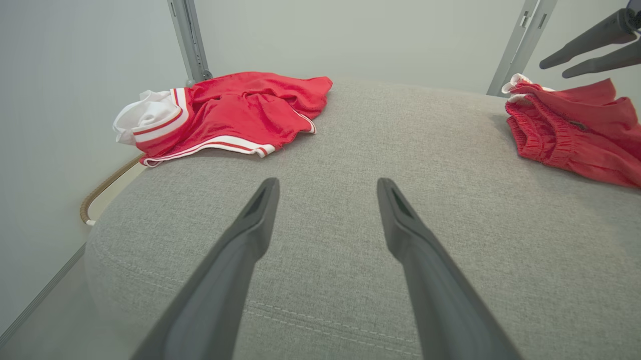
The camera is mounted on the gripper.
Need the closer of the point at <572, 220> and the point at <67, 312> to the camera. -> The point at <572, 220>.
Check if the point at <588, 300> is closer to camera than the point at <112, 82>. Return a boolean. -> True
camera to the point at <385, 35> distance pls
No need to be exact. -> 719 mm.
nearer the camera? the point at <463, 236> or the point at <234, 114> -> The point at <463, 236>.
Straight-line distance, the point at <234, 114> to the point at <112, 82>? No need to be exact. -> 446 mm.
